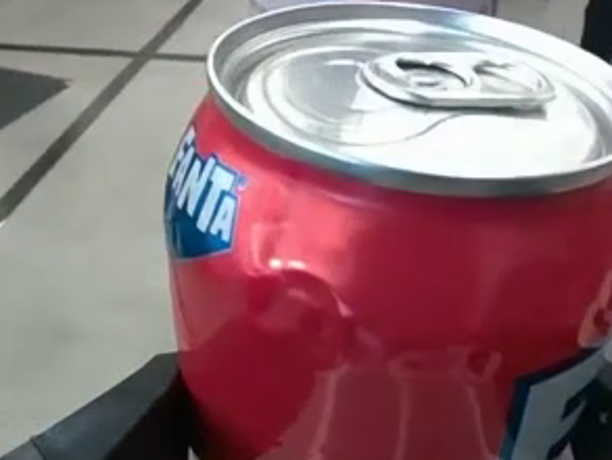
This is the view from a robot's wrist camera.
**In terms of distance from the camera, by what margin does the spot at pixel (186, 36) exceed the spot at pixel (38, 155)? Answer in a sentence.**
Taking the spot at pixel (38, 155) as the reference, the spot at pixel (186, 36) is farther away by 82 centimetres.

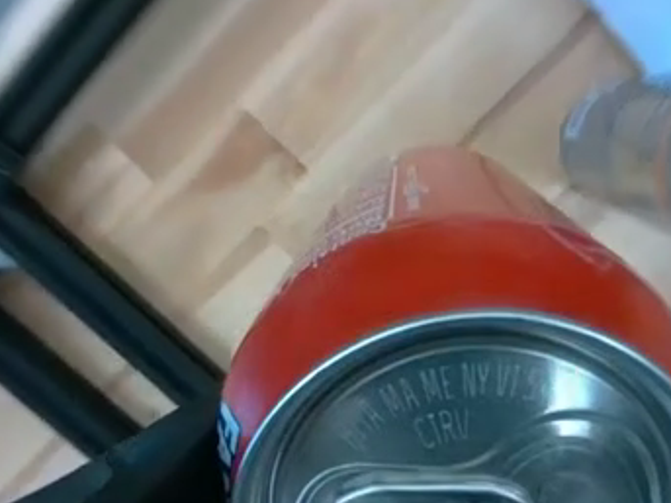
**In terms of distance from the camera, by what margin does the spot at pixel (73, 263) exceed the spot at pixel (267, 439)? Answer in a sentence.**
Taking the spot at pixel (267, 439) as the reference, the spot at pixel (73, 263) is farther away by 23 centimetres.

